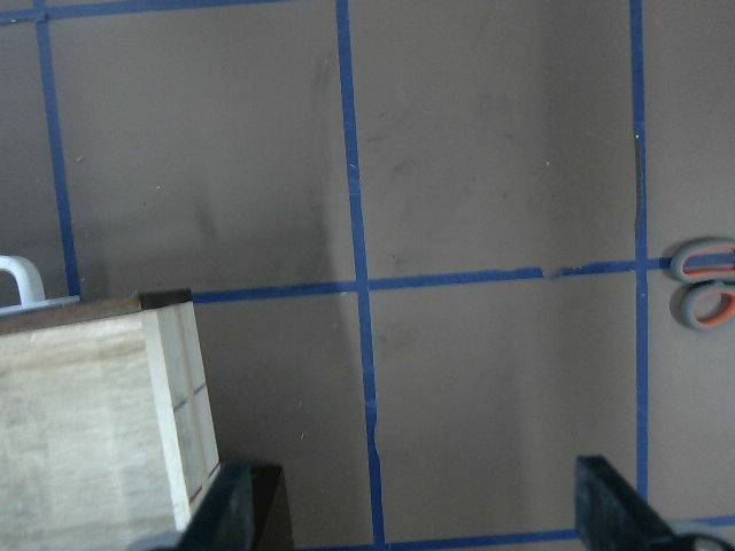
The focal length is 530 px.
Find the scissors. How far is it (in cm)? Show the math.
Pixel: (697, 263)
Opposite edges: (702, 240), (702, 328)
Apparent size = 328 − 240 = 88 px
True size ≈ 7.6 cm
Depth = focal length × true size ÷ apparent size = 530 × 7.6 ÷ 88 = 45.8 cm
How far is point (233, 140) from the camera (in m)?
0.438
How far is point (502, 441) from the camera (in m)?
0.471
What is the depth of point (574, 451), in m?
0.473
